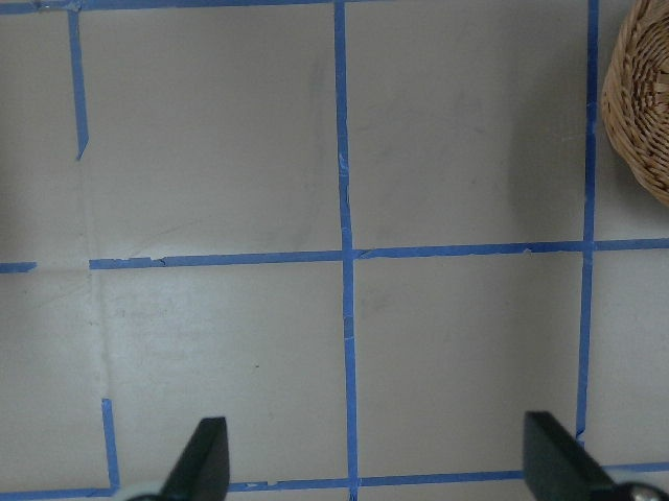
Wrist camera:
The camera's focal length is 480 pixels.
1. gripper pushed 40 centimetres where it points... still short of the basket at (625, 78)? Return a boolean.
false
2. Should the jaws be shifted right to match up with the basket? Return a boolean.
true
